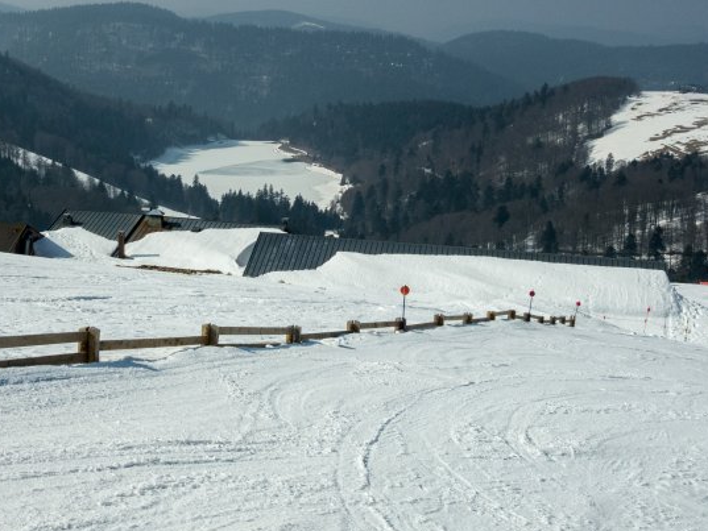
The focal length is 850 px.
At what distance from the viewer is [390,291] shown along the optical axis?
4788 cm

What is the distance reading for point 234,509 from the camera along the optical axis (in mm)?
8856

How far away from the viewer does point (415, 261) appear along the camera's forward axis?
176ft

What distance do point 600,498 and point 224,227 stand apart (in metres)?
54.4

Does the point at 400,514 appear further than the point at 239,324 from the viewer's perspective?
No

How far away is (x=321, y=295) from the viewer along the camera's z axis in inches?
1507

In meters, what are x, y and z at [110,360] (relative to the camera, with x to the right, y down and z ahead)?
(-4.22, 1.63, 14.54)

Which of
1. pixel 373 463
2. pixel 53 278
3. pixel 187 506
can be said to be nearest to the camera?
pixel 187 506

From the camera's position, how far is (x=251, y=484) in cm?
962

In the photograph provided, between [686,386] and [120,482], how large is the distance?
15.3m

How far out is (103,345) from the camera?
1422 cm

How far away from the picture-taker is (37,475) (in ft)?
29.2

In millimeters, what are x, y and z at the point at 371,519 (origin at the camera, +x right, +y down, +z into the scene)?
(138, 2595, 9137)

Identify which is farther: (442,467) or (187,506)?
(442,467)

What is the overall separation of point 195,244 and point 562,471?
46846 millimetres

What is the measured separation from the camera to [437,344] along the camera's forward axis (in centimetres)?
2209

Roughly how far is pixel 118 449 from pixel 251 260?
4391cm

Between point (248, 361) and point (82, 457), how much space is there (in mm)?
6755

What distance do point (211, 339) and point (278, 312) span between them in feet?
41.8

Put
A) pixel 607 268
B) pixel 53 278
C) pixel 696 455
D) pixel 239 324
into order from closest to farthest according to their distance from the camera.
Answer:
pixel 696 455, pixel 239 324, pixel 53 278, pixel 607 268

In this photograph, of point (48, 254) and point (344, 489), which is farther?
point (48, 254)

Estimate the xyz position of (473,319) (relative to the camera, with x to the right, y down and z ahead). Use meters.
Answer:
(3.94, 1.76, 29.58)

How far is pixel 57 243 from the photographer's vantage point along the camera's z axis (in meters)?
60.7
